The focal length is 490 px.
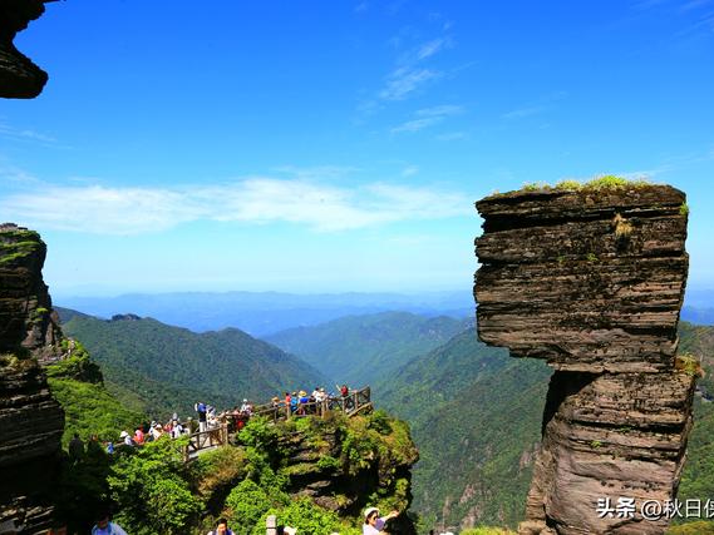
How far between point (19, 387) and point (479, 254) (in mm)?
10432

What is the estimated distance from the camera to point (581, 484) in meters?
9.89

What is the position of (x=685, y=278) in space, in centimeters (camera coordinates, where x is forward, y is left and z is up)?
(925, -617, -21)

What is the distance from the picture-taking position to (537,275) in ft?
33.1

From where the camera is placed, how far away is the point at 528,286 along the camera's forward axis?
10173mm

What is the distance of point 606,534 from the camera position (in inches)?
381

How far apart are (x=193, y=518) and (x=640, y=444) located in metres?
12.8

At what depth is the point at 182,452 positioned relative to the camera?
16.4 meters

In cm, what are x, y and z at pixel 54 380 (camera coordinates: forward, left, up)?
(2929, 1785, -667)

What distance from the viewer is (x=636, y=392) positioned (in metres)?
9.52

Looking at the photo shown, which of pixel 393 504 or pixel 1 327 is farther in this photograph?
pixel 393 504

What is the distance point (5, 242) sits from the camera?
110ft

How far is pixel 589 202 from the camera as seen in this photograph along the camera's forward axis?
31.8 ft

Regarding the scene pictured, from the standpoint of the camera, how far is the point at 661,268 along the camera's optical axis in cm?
923

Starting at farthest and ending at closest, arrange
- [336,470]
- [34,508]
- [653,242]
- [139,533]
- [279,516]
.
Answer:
[336,470] → [279,516] → [139,533] → [34,508] → [653,242]

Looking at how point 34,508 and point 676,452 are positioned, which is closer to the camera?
point 676,452

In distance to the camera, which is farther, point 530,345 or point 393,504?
point 393,504

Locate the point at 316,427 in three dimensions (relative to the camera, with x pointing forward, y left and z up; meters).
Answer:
(19.66, 1.59, -6.39)

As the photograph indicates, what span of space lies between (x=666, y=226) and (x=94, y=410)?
1147 inches

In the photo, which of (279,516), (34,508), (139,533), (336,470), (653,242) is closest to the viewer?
(653,242)

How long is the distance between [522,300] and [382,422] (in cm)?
1421

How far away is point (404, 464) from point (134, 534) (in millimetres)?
11669

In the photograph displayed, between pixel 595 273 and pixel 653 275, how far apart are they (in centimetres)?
98
